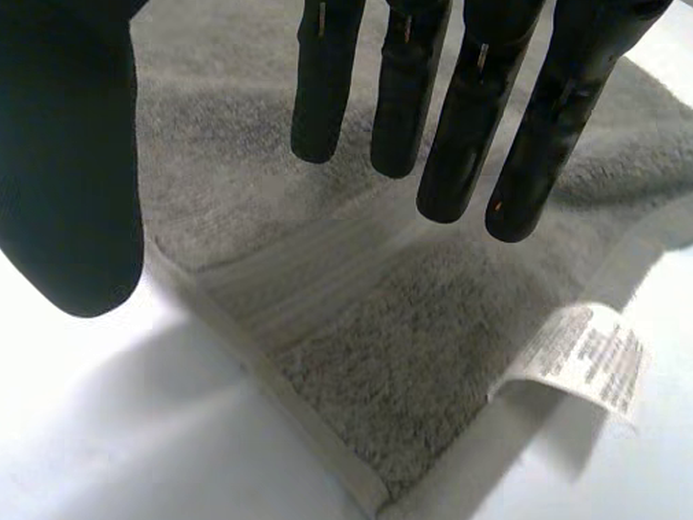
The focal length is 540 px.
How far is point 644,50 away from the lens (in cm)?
49.0

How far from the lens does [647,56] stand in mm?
481

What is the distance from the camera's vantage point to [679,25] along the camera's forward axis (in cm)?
56.6

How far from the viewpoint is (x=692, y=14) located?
0.607 m
